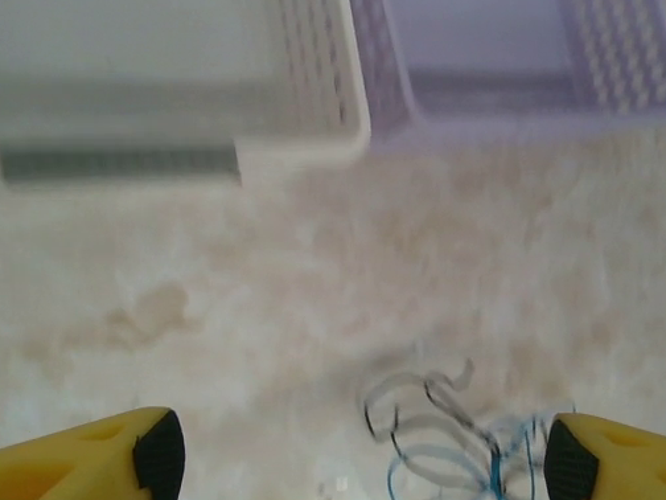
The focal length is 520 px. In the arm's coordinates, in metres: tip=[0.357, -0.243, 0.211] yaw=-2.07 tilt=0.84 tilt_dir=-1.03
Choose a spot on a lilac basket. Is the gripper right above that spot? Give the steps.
Lilac basket: pixel (502, 31)
Going straight down, the gripper lands at: (171, 395)
Gap right in the image ≈ 0.223 m
Gap up in the image ≈ 0.276 m
Image right, in the arm's axes = (cos(yaw), sin(yaw)) = (cos(-2.07), sin(-2.07)) = (-0.479, -0.878)
Image up, in the arm's axes = (-sin(yaw), cos(yaw)) = (0.878, -0.479)
Move = gap right × image right + gap up × image up = 0.223 × (-0.479, -0.878) + 0.276 × (0.878, -0.479) = (0.136, -0.328) m
Goal = tip + move = (0.357, -0.243) + (0.136, -0.328) = (0.493, -0.571) m
Distance to move = √(0.136² + (-0.328)²) = 0.355 m
Lined up (within 0.02 m)? 0.355 ≥ 0.02, so no
